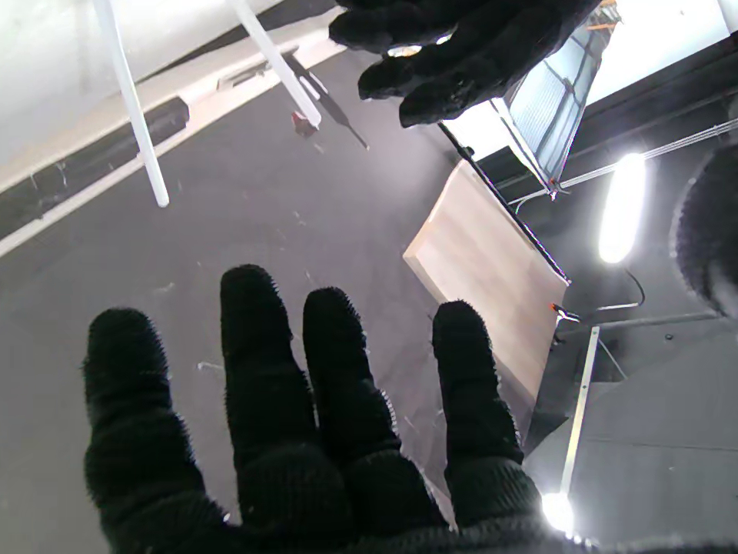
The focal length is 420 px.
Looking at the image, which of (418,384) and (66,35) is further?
(418,384)

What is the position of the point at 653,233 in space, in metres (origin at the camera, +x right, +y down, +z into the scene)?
(2.452, -0.375, 3.458)

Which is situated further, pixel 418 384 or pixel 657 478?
pixel 657 478

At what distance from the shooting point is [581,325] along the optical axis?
3.18 meters

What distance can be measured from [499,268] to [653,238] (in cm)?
301.4

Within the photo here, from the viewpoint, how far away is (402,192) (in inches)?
40.76

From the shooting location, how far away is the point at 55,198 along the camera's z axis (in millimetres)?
585

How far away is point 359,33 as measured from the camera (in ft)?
0.78

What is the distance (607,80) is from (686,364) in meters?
3.24

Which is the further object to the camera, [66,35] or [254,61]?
[254,61]

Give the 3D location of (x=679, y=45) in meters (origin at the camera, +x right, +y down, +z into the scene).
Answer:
(2.963, -2.215, 3.795)

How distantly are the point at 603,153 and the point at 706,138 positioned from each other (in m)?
0.98

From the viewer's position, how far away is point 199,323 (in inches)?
26.04

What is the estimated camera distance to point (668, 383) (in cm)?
247.4

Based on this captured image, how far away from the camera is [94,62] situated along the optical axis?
0.50m

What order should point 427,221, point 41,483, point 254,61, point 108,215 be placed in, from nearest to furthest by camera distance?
point 41,483
point 108,215
point 254,61
point 427,221

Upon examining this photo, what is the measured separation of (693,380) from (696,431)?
32.6 centimetres

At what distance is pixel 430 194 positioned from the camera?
1108 millimetres

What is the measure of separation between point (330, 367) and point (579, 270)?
4.03 metres

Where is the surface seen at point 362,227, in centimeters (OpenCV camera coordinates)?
(-1.2, -10.8, 91.9)

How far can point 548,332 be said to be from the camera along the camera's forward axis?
1.31 metres

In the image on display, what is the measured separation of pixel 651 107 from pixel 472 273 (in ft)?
14.36

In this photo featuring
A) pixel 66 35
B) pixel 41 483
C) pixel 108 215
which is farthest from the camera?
pixel 108 215
